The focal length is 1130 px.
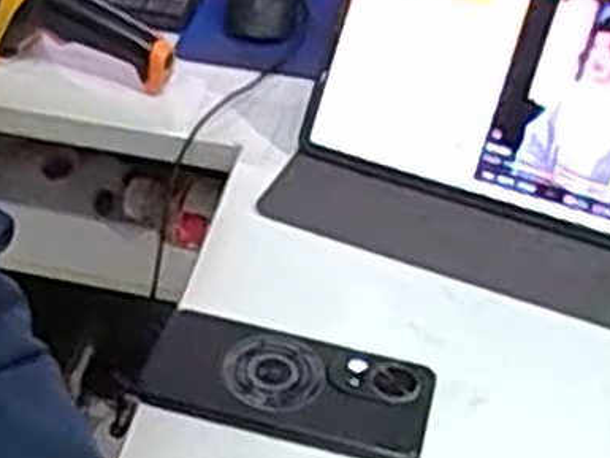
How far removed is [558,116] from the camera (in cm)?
79.4

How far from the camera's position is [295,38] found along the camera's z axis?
930mm

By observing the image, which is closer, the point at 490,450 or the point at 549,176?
the point at 490,450

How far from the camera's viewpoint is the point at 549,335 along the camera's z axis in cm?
72.7

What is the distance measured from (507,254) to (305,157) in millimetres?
166

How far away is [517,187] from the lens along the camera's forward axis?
807 mm

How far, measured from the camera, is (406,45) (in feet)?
2.721

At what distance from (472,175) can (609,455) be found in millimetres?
239

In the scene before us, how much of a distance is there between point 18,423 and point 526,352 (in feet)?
1.575

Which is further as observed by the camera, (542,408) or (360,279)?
(360,279)

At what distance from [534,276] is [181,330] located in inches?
9.41

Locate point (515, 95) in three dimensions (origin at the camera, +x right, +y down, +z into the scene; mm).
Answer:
(146, -93, 804)

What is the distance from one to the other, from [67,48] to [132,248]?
0.754ft

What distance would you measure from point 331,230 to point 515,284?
0.418 feet

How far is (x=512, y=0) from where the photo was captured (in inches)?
31.26

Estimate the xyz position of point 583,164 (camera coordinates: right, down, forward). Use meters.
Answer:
(0.189, -0.044, 0.788)

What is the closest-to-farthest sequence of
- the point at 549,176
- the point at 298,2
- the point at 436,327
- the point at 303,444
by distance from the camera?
the point at 303,444 < the point at 436,327 < the point at 549,176 < the point at 298,2

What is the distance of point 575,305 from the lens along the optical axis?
0.747m

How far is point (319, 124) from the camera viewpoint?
848 millimetres

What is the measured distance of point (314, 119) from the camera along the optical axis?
848 mm

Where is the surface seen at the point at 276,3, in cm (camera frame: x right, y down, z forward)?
(-2.4, -19.1, 96.4)

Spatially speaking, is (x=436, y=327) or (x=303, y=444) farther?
(x=436, y=327)

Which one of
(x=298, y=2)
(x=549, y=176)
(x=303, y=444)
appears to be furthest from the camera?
(x=298, y=2)
